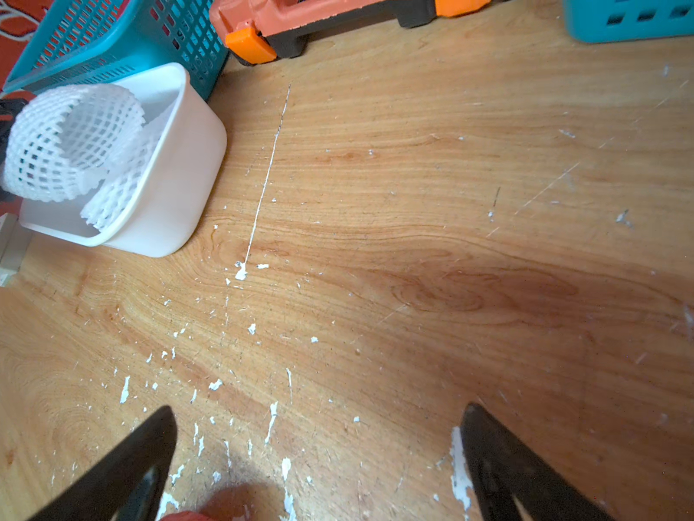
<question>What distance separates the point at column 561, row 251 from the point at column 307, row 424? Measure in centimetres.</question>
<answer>Looks like 15.6 centimetres.</answer>
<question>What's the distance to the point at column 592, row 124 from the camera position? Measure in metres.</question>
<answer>Looks like 0.161 metres.</answer>
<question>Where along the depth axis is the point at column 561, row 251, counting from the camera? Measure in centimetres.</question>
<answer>14.9 centimetres, roughly.</answer>
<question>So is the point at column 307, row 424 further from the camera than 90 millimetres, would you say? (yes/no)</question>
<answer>yes</answer>
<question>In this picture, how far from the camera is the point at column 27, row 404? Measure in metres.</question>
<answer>0.282 metres, roughly.</answer>
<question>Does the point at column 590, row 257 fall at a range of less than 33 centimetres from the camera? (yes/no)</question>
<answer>yes</answer>
